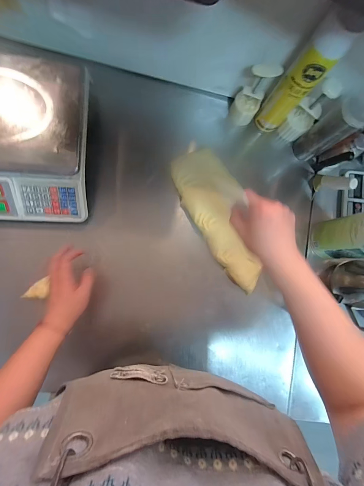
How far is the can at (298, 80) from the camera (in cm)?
52.5
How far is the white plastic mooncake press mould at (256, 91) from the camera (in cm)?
58.1
